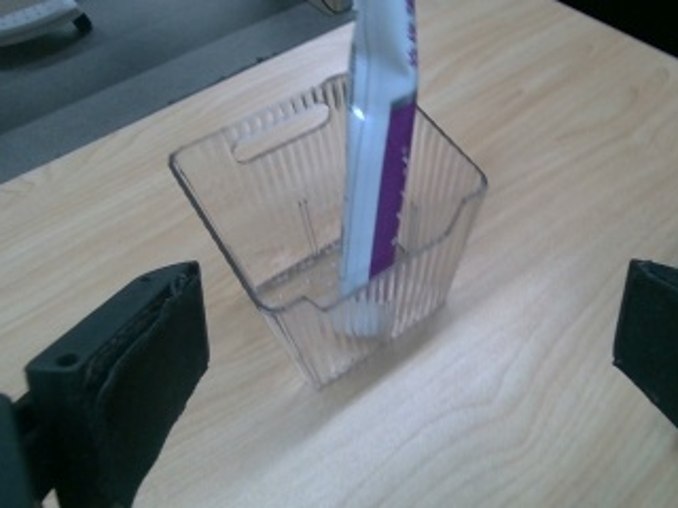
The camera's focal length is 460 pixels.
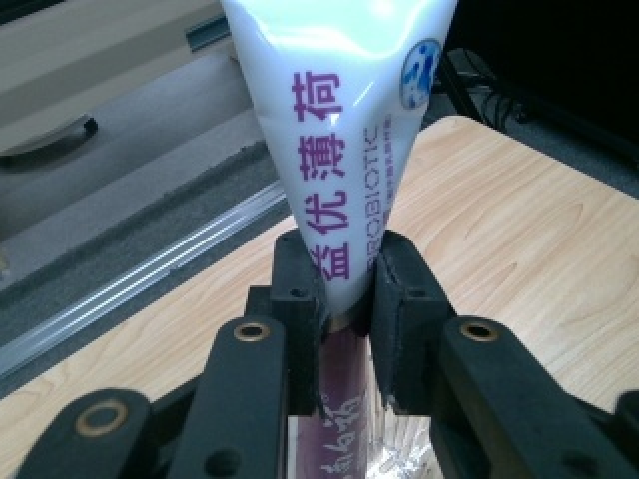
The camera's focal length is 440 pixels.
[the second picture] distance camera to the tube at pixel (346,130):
7.6 centimetres
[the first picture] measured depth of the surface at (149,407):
7.3 centimetres
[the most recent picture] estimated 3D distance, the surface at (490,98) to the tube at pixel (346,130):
166.7 centimetres
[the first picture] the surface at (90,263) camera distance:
31.6 centimetres
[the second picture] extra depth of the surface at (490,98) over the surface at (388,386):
147.3 centimetres
